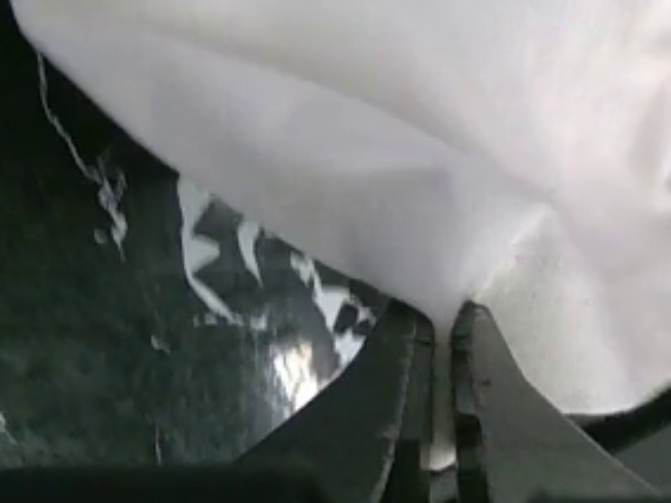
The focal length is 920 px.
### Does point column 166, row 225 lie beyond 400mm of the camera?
No.

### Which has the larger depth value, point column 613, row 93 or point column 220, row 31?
Point column 613, row 93 lies farther out.

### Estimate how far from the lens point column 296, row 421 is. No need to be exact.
Roughly 94mm.

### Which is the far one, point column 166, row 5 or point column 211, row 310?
Looks like point column 211, row 310.

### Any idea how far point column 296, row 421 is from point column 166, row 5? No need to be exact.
Straight line: 78mm.

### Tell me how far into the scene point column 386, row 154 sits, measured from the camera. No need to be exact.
That's 161mm.

